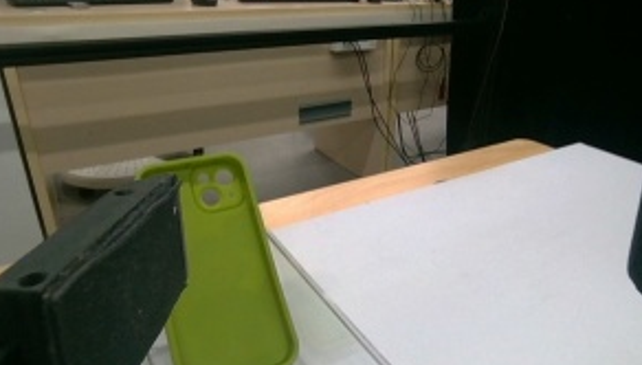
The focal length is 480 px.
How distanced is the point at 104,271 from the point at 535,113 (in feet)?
5.93

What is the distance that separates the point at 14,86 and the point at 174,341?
1.21 m

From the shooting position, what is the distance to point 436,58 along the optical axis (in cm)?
185.9

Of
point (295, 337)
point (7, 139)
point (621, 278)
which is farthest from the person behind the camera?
point (7, 139)

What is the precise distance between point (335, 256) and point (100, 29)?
3.557ft

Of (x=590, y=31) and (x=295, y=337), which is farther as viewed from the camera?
(x=590, y=31)

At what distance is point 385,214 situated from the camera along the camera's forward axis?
515 millimetres

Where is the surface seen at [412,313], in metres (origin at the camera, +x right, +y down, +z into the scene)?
(0.072, 0.102, 0.372)

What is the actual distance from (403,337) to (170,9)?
1.29 m

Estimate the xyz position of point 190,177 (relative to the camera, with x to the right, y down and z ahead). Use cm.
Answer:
(-9.0, -0.4, 33.8)

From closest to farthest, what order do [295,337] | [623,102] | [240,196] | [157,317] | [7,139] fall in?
[157,317] → [295,337] → [240,196] → [7,139] → [623,102]

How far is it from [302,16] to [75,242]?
4.911 feet

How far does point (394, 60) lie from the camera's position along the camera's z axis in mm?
1767

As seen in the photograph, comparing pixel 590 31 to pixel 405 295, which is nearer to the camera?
pixel 405 295

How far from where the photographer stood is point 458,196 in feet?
1.82

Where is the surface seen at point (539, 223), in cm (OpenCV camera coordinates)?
(23.4, 4.3, 49.5)

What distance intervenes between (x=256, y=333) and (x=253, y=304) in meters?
0.02

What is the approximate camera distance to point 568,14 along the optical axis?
57.70 inches

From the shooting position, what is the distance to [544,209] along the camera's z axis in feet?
1.71

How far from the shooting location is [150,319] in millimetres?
83

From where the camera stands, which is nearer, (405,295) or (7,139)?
(405,295)

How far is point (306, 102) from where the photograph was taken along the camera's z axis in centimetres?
166.7

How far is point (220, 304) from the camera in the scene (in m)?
0.32
